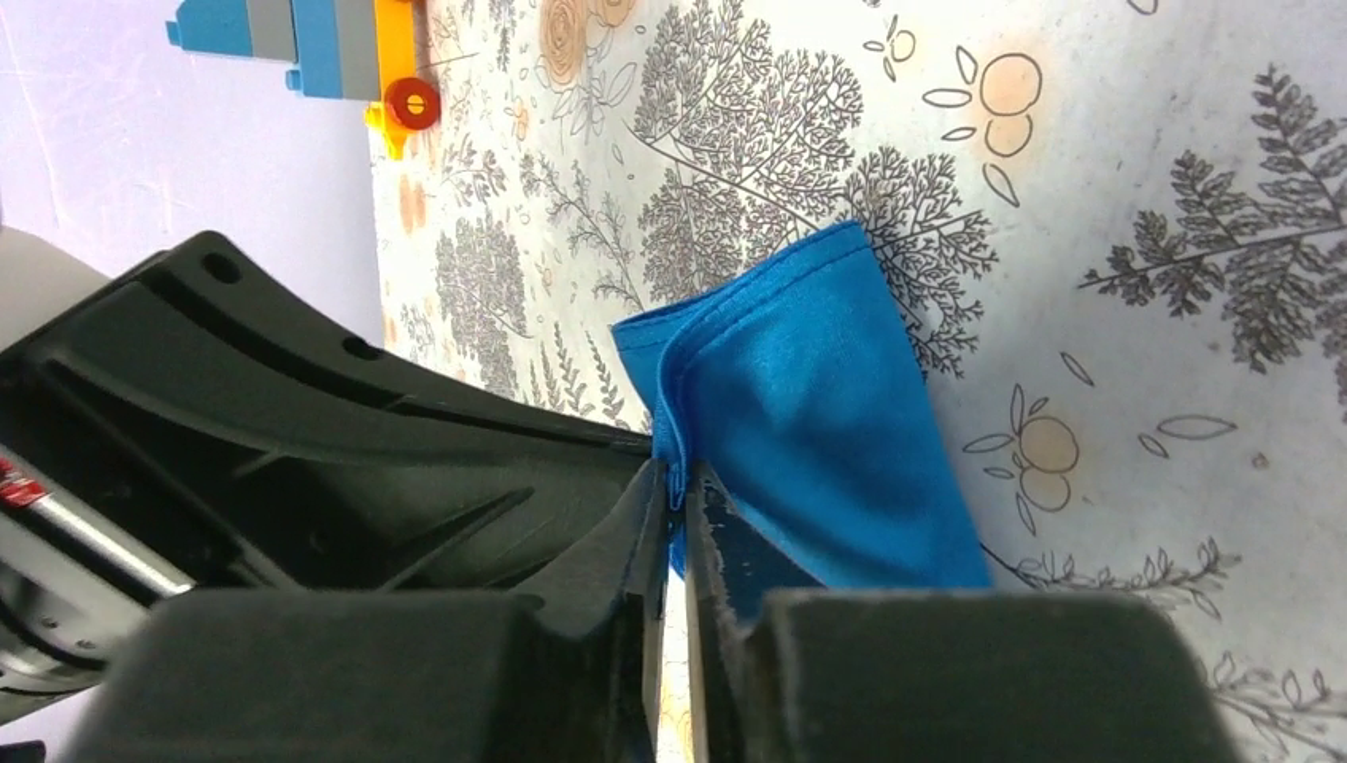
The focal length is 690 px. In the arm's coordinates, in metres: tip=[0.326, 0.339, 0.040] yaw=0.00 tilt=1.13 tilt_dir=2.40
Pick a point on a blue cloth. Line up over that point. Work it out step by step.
Blue cloth: at (774, 372)
Where the gripper would land: (800, 446)
Error right in the image ≈ 0.011 m (measured parallel to the ground, though from here the point appears left of the landing spot)
Error up in the image ≈ 0.022 m
Image right, in the arm's axes = (cos(yaw), sin(yaw)) = (cos(0.00), sin(0.00)) = (1.000, 0.000)
Image up, in the arm's axes = (-sin(yaw), cos(yaw)) = (0.000, 1.000)
Move = error right × image right + error up × image up = 0.011 × (1.000, 0.000) + 0.022 × (0.000, 1.000) = (0.011, 0.022) m
Goal = tip + move = (0.326, 0.339) + (0.011, 0.022) = (0.337, 0.361) m
Length of the move = √(0.011² + 0.022²) = 0.025 m
Lined up already (within 0.02 m)? 0.025 ≥ 0.02, so no
